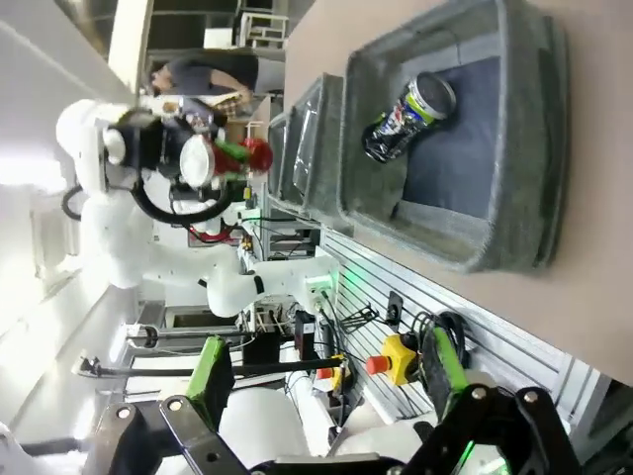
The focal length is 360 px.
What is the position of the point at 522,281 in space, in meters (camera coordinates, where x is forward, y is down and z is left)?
(0.278, 0.032, -0.181)

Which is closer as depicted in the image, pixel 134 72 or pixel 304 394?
pixel 304 394

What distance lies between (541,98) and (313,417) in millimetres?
1019

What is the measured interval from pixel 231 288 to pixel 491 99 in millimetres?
883

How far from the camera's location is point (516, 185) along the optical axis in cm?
21.3

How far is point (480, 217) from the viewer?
326 millimetres

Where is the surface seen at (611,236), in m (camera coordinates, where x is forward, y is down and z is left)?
(0.189, -0.006, -0.206)

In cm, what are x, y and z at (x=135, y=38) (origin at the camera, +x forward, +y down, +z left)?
(416.2, -304.0, 266.5)

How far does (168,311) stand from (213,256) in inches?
181.45

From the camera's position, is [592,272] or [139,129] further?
[139,129]

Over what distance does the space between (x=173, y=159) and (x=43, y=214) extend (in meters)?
2.900

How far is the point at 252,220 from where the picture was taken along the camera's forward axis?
2464 mm

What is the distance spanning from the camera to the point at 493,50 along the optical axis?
0.910 feet

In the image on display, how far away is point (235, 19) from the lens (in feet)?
15.430

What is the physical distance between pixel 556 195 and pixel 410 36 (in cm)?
21.6

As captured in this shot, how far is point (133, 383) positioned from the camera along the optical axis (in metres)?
3.386

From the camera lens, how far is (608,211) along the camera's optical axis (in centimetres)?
19.1

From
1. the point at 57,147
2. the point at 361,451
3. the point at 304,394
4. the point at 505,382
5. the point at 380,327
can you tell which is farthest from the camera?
the point at 57,147

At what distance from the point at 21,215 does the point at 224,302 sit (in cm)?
220.2

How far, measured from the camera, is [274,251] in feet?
8.473

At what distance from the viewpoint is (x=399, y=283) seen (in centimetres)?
75.6

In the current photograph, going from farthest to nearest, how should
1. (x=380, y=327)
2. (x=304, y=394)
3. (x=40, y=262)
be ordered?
(x=40, y=262) > (x=304, y=394) > (x=380, y=327)
